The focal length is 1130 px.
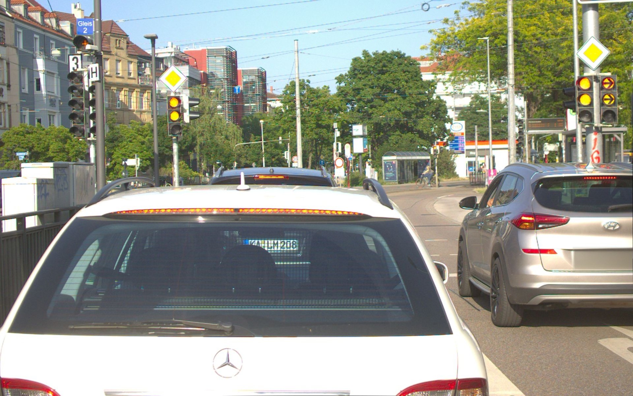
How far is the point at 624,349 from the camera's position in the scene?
9962 millimetres

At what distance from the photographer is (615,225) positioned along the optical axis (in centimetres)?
1037

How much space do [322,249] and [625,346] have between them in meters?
7.12

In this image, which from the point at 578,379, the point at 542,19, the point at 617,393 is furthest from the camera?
the point at 542,19

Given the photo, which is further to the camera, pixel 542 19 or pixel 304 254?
pixel 542 19

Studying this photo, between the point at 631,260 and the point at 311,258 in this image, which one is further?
the point at 631,260

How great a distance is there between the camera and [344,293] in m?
3.46

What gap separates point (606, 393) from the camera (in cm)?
805

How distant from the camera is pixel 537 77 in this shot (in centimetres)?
6780

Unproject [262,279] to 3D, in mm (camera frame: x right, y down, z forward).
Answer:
(-196, 319, 4241)

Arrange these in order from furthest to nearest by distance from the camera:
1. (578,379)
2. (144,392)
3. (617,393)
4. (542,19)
(542,19) > (578,379) > (617,393) > (144,392)

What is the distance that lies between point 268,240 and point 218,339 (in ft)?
1.37

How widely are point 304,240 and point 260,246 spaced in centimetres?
14

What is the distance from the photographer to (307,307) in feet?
11.2

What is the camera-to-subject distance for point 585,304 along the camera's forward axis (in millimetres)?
10315

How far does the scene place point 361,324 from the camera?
3.48 meters

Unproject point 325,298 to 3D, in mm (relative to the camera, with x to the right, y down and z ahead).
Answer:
(35, 322, 3507)

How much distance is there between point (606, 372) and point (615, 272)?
176 centimetres

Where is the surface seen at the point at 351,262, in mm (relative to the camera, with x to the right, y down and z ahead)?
(117, 213, 3560)

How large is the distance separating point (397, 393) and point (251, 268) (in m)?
0.64

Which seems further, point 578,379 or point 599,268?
point 599,268

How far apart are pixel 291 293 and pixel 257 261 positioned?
0.64 ft

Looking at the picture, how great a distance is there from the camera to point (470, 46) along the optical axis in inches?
2772
